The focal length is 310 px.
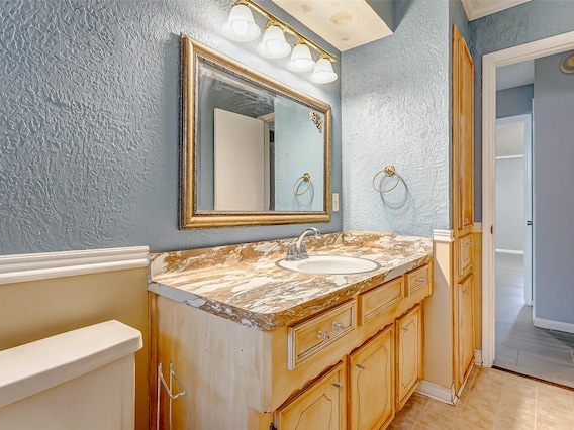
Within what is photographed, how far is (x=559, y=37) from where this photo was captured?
1847 mm

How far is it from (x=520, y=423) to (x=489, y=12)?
8.03 feet

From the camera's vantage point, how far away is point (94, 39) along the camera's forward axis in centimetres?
94

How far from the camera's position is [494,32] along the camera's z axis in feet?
6.78

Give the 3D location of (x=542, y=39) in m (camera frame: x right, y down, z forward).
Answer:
(1.58, -1.09, 1.90)

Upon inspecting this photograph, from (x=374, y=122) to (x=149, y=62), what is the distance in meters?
1.31

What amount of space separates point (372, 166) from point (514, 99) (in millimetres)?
2683

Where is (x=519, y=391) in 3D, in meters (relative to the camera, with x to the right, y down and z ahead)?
(1.35, 1.02, 1.78)

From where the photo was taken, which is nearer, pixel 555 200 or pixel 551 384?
pixel 551 384

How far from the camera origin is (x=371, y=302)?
112cm

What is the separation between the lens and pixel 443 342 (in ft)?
5.50

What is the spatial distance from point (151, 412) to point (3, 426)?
21.6 inches

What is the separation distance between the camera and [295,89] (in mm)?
1669

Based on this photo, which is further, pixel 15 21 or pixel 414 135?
pixel 414 135

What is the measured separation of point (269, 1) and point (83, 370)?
164 cm

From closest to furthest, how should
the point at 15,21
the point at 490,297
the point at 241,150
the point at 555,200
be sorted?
the point at 15,21 < the point at 241,150 < the point at 490,297 < the point at 555,200

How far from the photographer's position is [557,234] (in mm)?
2617

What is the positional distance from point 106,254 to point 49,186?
0.24 meters

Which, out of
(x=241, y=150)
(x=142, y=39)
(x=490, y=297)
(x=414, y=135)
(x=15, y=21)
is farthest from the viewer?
(x=490, y=297)

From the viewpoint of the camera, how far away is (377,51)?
6.19ft

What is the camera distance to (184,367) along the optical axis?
957 millimetres

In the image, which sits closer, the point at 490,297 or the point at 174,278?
the point at 174,278

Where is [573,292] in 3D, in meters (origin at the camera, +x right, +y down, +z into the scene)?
(2.40, 0.65, 2.57)
